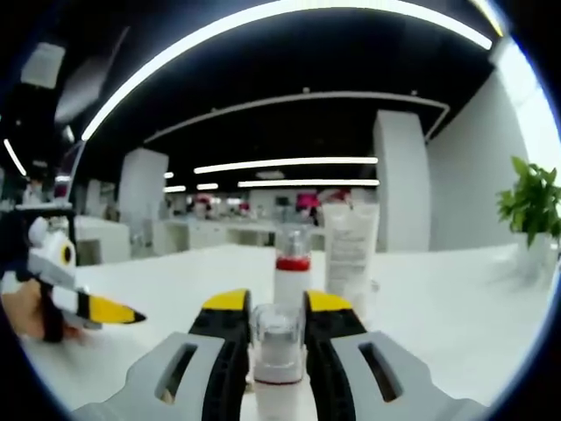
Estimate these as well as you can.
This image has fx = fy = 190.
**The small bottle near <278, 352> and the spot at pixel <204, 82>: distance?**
3.08 m.

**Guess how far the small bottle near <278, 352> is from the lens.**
0.09 m.

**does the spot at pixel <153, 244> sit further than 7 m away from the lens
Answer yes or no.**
No.

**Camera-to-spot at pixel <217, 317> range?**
0.07 m.

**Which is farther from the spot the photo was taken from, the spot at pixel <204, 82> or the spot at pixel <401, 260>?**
The spot at pixel <204, 82>.

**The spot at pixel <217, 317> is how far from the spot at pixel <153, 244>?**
3.88 m.

